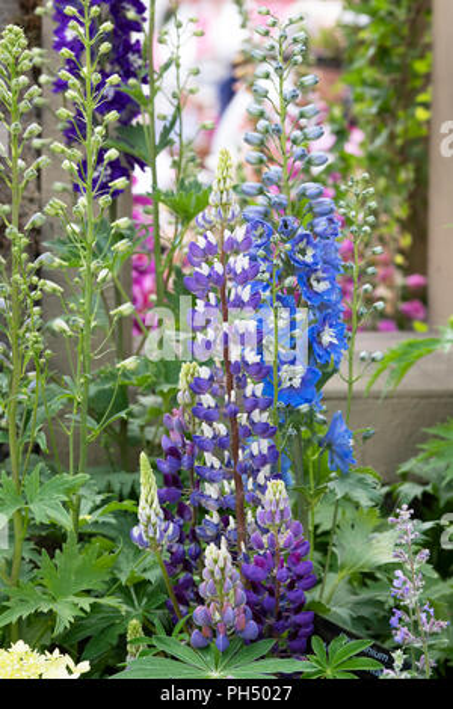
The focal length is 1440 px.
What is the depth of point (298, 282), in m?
1.678
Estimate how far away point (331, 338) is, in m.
1.664
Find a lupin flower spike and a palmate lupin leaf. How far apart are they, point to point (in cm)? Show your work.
Lupin flower spike: at (234, 362), depth ≈ 158.2 cm
Palmate lupin leaf: at (210, 662), depth ≈ 147.7 cm
Gap in the image plane ≈ 30.9 cm
Depth gap = 158.2 - 147.7 = 10.5 cm
Total distance = sqrt(gap in the image plane^2 + depth gap^2) = sqrt(30.9^2 + 10.5^2) = 32.6 cm
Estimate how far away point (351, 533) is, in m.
1.908
